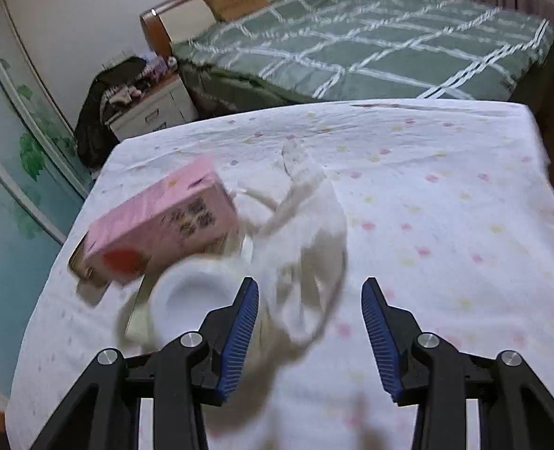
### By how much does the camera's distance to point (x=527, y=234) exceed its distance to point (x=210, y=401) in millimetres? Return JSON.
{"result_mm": 95}

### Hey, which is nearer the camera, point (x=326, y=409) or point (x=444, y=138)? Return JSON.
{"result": "point (x=326, y=409)"}

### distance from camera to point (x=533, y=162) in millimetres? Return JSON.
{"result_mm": 182}

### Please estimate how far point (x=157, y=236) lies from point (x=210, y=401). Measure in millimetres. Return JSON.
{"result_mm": 154}

